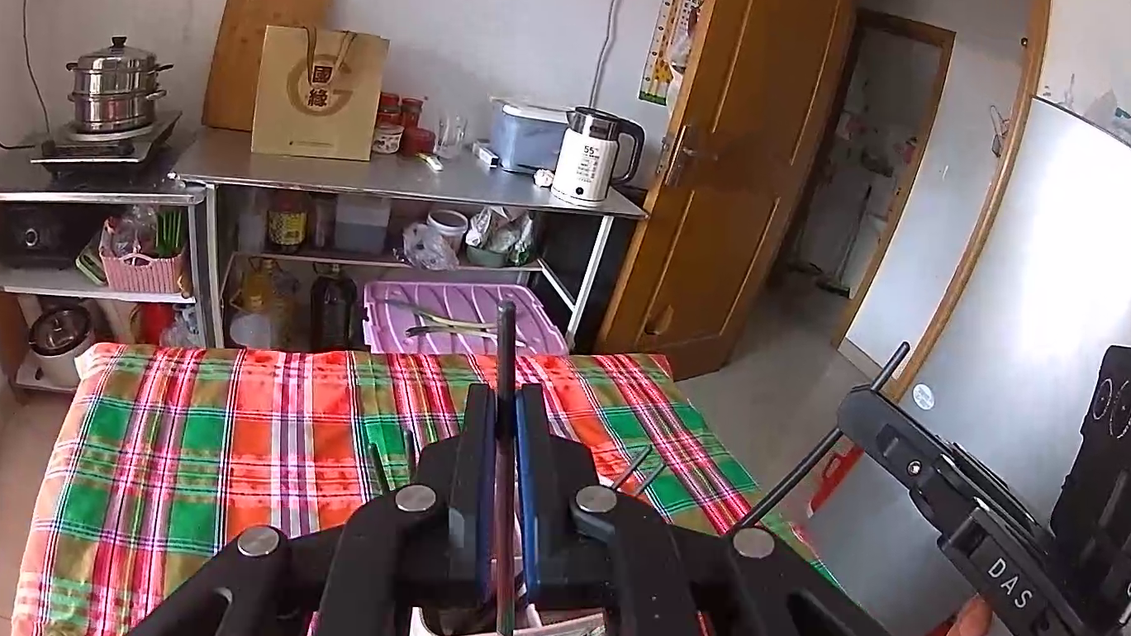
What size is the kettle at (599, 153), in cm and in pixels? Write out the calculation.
Real size: about 23.8 cm
Edges: (588, 203), (609, 113)
Apparent size = sqrt((609 - 588)^2 + (203 - 113)^2) = 92 px
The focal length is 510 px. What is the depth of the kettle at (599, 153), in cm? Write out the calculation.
Depth = focal length * real size / apparent size = 510 * 23.8 / 92 = 131.9 cm
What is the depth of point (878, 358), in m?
2.325
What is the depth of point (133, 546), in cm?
28.7
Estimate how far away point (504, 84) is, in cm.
153.2
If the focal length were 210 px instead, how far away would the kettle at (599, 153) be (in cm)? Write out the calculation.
Depth = focal length * real size / apparent size = 210 * 23.8 / 92 = 54.3 cm
